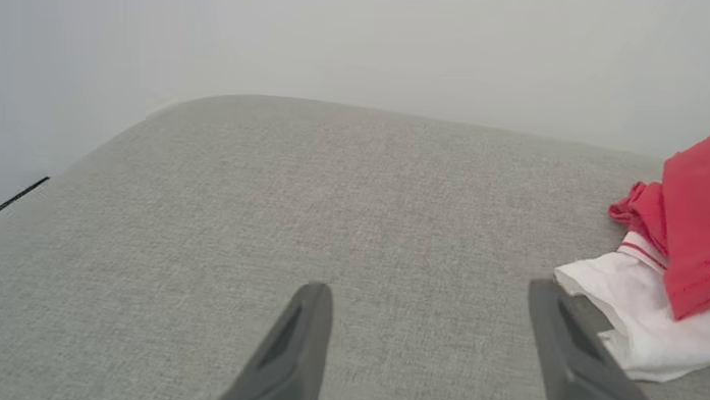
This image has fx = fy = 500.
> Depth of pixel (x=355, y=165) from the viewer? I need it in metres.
Approx. 0.366 metres.
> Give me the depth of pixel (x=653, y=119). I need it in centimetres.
Approx. 57.8 centimetres.
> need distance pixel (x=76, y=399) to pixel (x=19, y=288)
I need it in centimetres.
Approx. 9.2 centimetres.
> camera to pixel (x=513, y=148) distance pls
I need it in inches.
Approx. 15.1 inches.
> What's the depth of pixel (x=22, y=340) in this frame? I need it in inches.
Approx. 9.9 inches.
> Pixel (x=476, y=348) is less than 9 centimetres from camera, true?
No.
